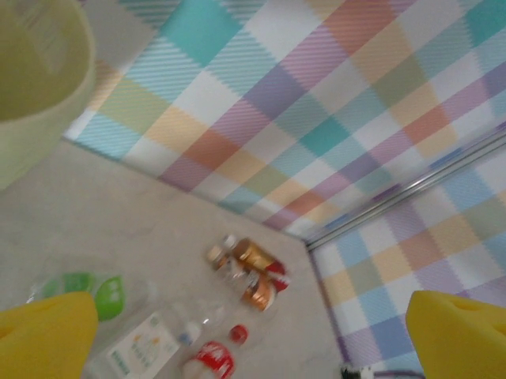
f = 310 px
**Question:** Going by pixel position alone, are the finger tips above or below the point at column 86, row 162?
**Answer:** In the picture, the finger tips are below the point at column 86, row 162.

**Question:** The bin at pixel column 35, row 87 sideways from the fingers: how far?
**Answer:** Around 7.0 inches to the left.

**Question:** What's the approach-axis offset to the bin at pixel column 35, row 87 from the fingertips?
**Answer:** That'd be 8.0 inches.

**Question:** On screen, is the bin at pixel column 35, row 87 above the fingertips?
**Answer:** Yes.

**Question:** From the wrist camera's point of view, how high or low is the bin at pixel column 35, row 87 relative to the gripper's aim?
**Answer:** It's 1.5 inches up.

